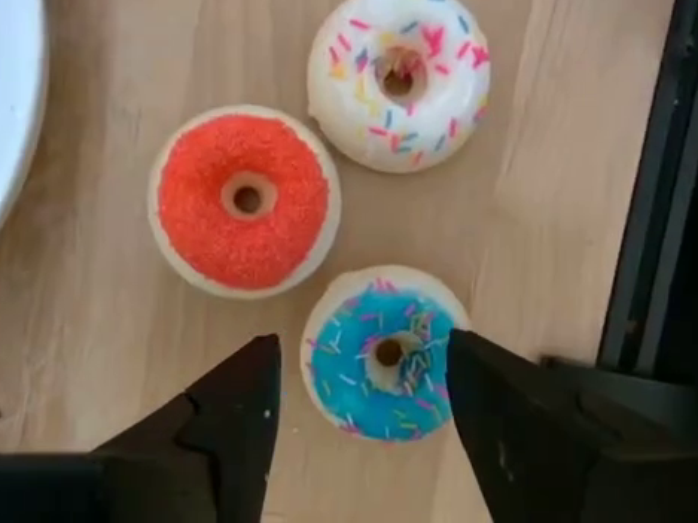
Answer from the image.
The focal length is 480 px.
fingertip closer (the tiny white donut @ (x=398, y=61) or the tiny blue donut @ (x=386, y=316)) ... the tiny blue donut
